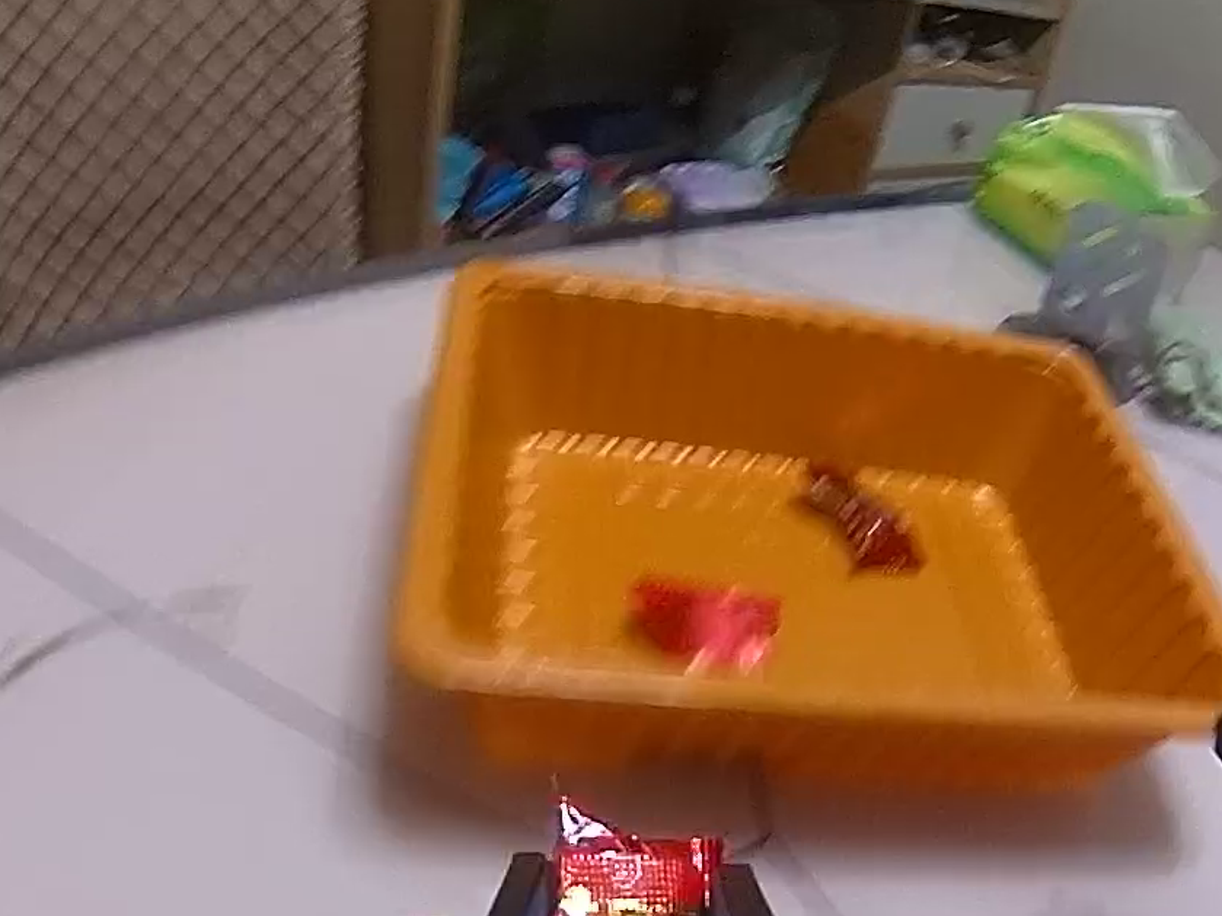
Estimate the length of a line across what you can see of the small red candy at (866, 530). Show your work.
Physical size ≈ 5.6 cm
Edge pixels: (811, 466), (902, 572)
Apparent size = √((902 - 811)² + (572 - 466)²) = 140 px
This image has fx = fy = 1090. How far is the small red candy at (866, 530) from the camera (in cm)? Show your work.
Depth = focal length × physical size / apparent size = 1090 × 5.6 / 140 = 43.6 cm
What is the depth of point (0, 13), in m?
0.72
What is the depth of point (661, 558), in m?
0.41
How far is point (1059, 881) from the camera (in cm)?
33.6
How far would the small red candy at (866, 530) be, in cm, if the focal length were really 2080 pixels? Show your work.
Depth = focal length × physical size / apparent size = 2080 × 5.6 / 140 = 83.2 cm
